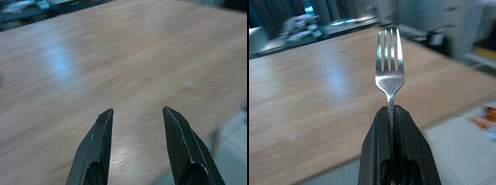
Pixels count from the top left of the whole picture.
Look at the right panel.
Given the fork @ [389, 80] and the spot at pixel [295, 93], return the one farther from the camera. The more distant is the spot at pixel [295, 93].
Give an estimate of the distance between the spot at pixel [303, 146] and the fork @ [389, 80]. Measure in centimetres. Best guess: 19.0 centimetres.
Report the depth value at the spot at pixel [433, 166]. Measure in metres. Roughly 0.064 metres from the viewpoint.
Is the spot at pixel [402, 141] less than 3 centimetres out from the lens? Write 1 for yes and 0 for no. 0
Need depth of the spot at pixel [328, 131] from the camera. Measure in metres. 0.254 metres.
